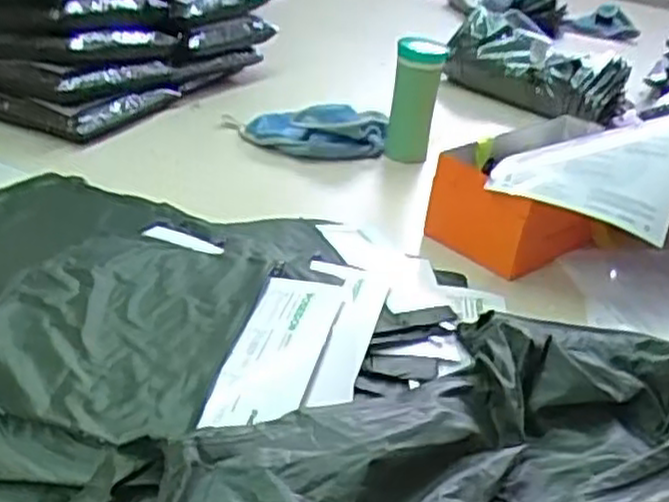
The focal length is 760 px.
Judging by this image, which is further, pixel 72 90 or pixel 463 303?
pixel 72 90

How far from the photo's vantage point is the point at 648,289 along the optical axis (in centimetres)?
103.8

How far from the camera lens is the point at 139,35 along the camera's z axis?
114.0cm

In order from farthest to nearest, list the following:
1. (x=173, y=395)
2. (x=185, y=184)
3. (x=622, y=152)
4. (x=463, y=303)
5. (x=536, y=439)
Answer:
(x=185, y=184) → (x=622, y=152) → (x=463, y=303) → (x=536, y=439) → (x=173, y=395)

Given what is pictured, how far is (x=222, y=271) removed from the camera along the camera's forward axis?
752 millimetres

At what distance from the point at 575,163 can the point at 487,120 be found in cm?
65.6

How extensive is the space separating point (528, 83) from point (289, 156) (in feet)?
2.500

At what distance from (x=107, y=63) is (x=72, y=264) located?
0.489m

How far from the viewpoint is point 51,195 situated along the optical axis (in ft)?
3.052

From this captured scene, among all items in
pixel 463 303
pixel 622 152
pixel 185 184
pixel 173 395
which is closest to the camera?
pixel 173 395

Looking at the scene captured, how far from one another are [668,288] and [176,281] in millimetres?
684

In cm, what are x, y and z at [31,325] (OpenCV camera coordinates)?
(-26.5, 6.5, 66.3)

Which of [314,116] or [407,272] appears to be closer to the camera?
[407,272]

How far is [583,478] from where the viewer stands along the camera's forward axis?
24.91 inches

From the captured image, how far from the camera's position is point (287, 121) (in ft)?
3.924

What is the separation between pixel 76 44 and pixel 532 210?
665 mm

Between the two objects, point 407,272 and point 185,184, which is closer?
point 407,272

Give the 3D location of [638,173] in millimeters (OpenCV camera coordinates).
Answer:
(375, -96, 944)

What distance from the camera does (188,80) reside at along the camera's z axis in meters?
1.295

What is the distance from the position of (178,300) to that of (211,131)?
55.7 cm

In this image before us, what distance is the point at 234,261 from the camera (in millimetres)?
773

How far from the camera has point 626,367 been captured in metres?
0.754

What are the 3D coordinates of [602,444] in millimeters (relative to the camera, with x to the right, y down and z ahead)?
(240, 173, 685)
